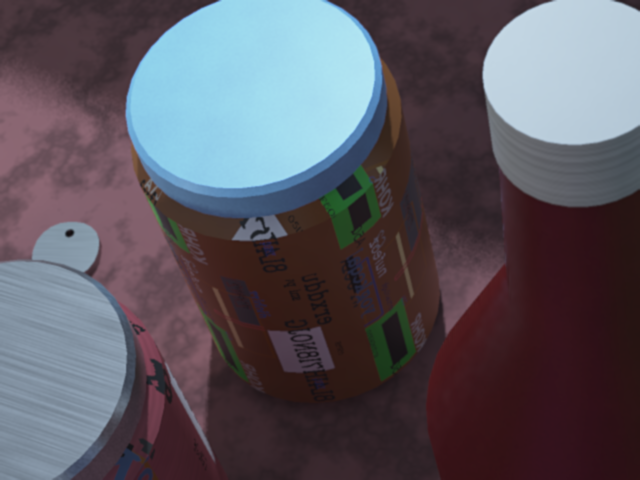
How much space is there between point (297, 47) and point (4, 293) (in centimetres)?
11.9

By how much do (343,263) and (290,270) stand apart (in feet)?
0.06

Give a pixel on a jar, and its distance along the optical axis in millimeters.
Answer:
[287, 194], 454 millimeters

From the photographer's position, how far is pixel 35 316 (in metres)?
0.43

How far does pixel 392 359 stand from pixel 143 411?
5.48 inches

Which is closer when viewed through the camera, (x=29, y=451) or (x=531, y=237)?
(x=531, y=237)

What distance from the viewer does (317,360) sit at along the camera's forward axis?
0.53 metres

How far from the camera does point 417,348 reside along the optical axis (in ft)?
1.82

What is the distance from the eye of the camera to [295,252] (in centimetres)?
47.2

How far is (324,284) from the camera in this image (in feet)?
1.61

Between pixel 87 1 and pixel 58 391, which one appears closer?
pixel 58 391

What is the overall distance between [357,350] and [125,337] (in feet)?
0.41

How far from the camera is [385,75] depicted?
48.8cm

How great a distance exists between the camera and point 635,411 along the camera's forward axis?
0.966 feet

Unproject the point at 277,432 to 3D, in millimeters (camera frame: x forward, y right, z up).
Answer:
(557, -15, -70)

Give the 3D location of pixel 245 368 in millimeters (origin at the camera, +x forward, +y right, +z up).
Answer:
(550, -27, -46)

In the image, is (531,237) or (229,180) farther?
(229,180)

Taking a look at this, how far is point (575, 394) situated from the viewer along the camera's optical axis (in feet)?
0.96
